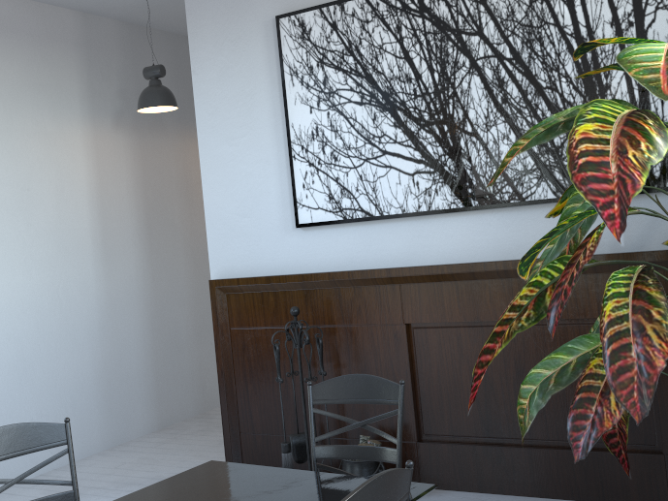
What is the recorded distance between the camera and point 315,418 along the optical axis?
16.8ft

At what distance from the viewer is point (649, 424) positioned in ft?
14.1

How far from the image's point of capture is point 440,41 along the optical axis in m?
4.60

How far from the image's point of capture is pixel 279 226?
5202mm

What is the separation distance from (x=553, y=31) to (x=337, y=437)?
2549 mm

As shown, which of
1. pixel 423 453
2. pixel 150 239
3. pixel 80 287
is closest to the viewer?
pixel 423 453

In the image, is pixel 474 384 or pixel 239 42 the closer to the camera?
pixel 474 384

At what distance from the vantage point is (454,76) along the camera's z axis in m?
4.57

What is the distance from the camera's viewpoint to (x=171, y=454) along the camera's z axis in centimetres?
607

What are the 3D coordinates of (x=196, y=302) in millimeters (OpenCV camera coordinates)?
(-1191, 452, 7407)

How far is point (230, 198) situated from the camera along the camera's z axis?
5.36m

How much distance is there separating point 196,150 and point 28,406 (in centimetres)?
278

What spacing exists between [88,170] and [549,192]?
3.55 meters

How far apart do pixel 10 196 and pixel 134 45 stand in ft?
6.15

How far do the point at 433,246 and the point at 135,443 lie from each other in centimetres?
306

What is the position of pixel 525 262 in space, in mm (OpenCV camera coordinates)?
(668, 38, 3051)

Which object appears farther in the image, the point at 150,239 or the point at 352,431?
the point at 150,239

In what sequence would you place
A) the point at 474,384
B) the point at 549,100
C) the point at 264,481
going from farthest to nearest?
the point at 549,100 → the point at 474,384 → the point at 264,481

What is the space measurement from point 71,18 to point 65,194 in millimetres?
1348

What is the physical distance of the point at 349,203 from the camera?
16.2 ft

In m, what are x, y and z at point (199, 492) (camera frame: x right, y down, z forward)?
(-0.42, 0.75, 2.69)

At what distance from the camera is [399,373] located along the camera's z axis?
191 inches
